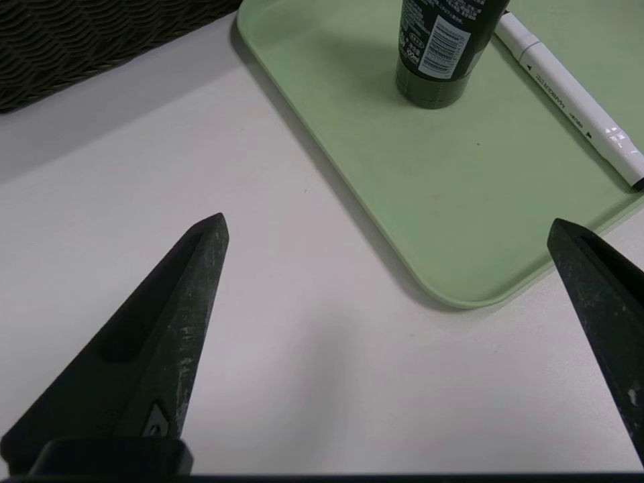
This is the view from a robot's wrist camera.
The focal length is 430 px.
The surface at (187, 119) sits 29.0 cm from the camera.
The camera is separated from the surface at (524, 227) by 24.6 cm.
From where the picture was taken, the surface at (172, 31) is about 30.7 cm away.
The surface at (84, 288) is at a depth of 25.1 cm.
Of the two, the surface at (624, 42) and the surface at (166, 313), the one nearest the camera is the surface at (166, 313).
From the viewpoint of this photo, the surface at (274, 202) is 26.3 cm away.
